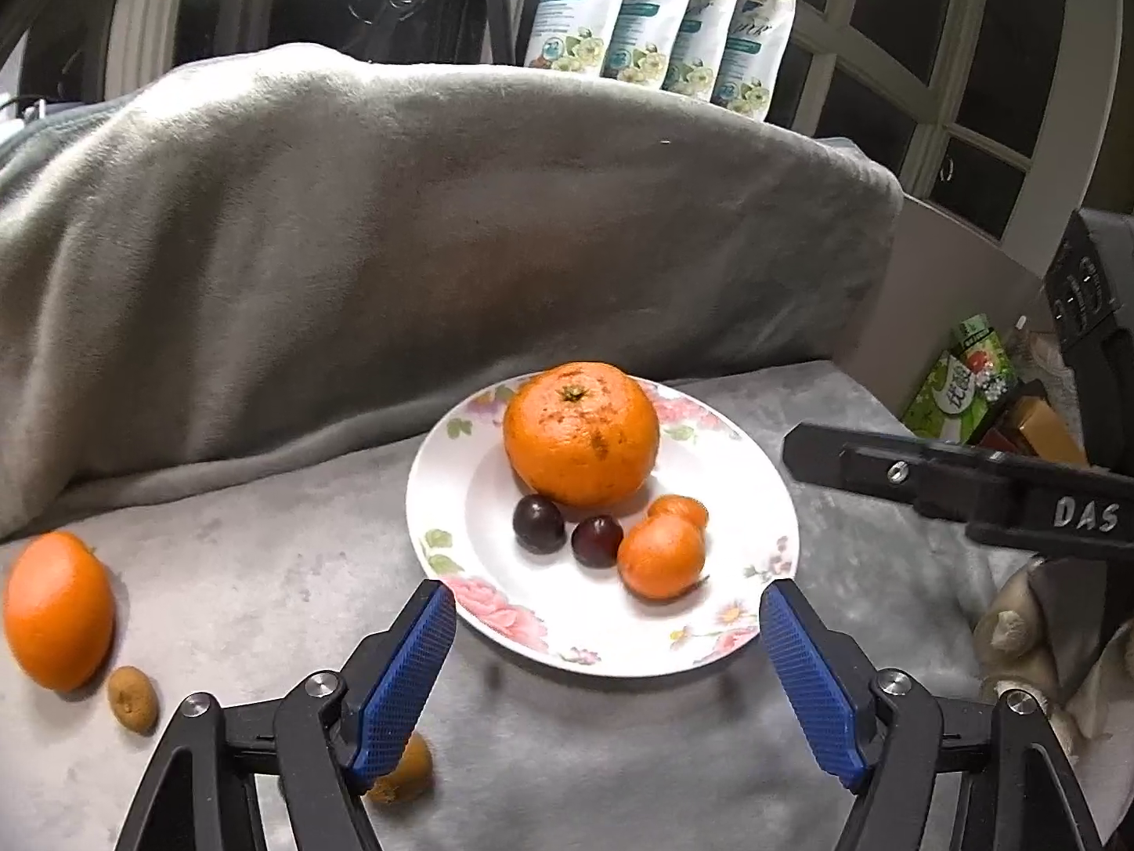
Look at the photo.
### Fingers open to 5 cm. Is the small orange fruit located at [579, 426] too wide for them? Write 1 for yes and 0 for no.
1

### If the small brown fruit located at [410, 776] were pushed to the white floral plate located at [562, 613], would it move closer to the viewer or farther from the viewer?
farther

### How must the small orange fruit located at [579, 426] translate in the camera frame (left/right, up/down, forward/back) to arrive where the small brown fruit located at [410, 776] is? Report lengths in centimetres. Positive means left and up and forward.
5, -12, -8

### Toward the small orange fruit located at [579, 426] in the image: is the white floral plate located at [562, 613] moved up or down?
up

